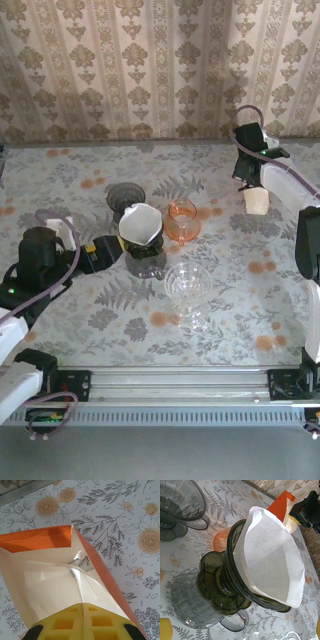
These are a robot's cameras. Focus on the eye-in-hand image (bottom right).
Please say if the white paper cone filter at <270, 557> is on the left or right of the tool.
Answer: Right.
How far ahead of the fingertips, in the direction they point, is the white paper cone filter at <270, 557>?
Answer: 11.8 centimeters.
